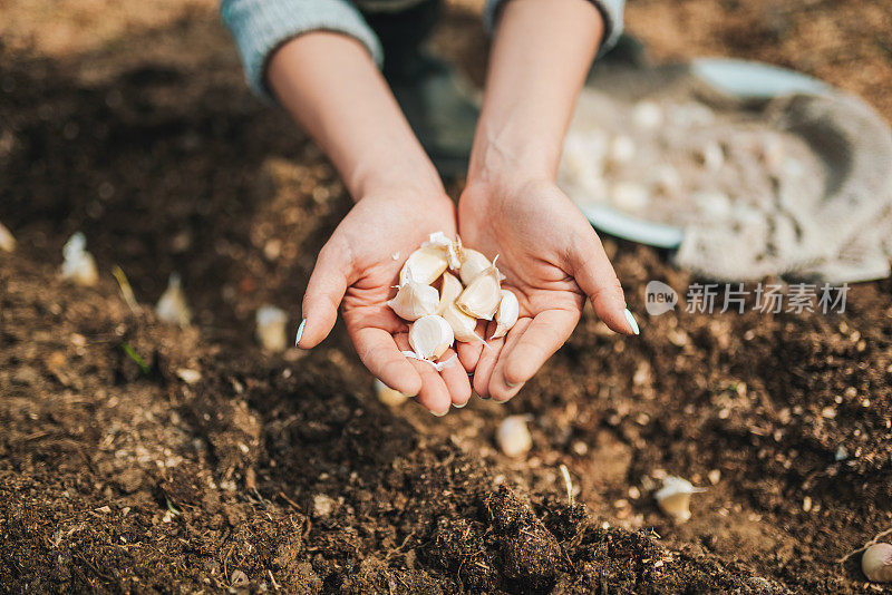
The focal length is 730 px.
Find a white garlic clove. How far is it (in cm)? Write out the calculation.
Position in the image: (453, 311)
Edge pixels: (443, 273), (468, 342)
Span in the image = sqrt((468 - 443)^2 + (342 - 273)^2) = 73 px
Real span ≈ 4.5 cm
Depth = focal length * real span / span in the image = 730 * 4.5 / 73 = 45.0 cm
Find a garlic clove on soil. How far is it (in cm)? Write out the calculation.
Position in the image: (676, 497)
Edge pixels: (674, 476), (677, 522)
Span in the image = sqrt((677 - 674)^2 + (522 - 476)^2) = 46 px
Real span ≈ 3.0 cm
Depth = focal length * real span / span in the image = 730 * 3.0 / 46 = 47.6 cm
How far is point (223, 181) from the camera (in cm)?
70.2
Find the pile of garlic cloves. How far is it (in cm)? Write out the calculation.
Position in the image: (451, 298)
Edge pixels: (409, 327), (497, 269)
Span in the image = sqrt((497 - 409)^2 + (327 - 269)^2) = 105 px
Real span ≈ 6.4 cm
Depth = focal length * real span / span in the image = 730 * 6.4 / 105 = 44.5 cm
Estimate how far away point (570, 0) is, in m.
0.54
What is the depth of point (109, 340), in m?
0.55
